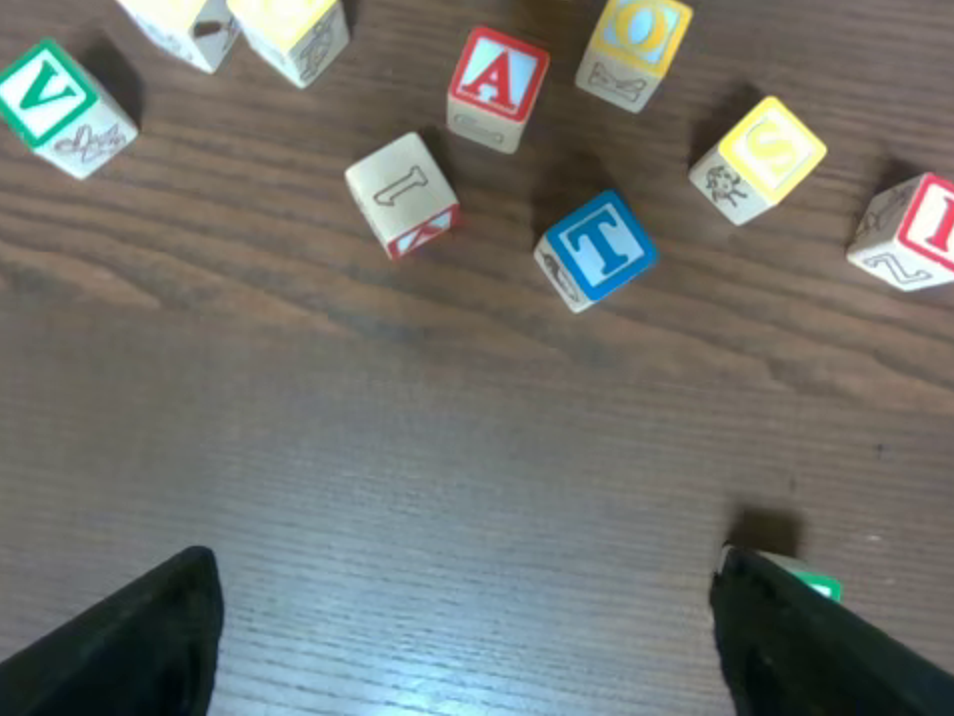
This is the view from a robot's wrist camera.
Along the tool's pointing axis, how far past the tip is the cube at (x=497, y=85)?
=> About 177 mm.
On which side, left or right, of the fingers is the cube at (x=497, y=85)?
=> Confirmed: right.
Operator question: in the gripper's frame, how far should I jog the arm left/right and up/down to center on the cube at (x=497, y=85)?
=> You'd move 13 mm right and 57 mm up.
